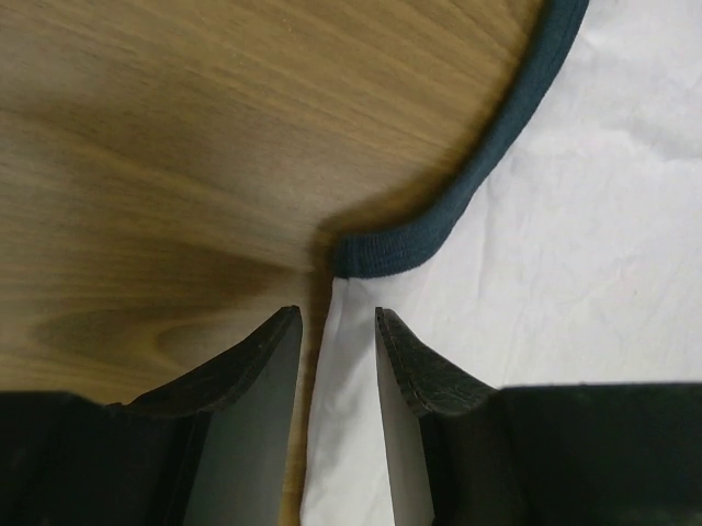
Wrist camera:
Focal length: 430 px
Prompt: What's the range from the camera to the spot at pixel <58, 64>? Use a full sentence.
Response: The camera is separated from the spot at pixel <58, 64> by 4.7 in.

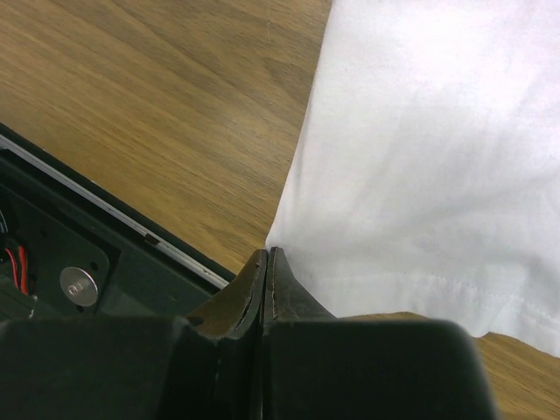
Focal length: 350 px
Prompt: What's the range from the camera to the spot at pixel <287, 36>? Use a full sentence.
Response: The camera is separated from the spot at pixel <287, 36> by 6.1 in.

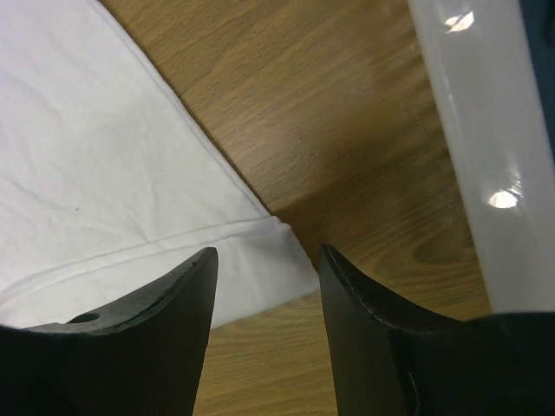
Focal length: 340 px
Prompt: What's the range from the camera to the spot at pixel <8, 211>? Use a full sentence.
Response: The camera is separated from the spot at pixel <8, 211> by 8.7 in.

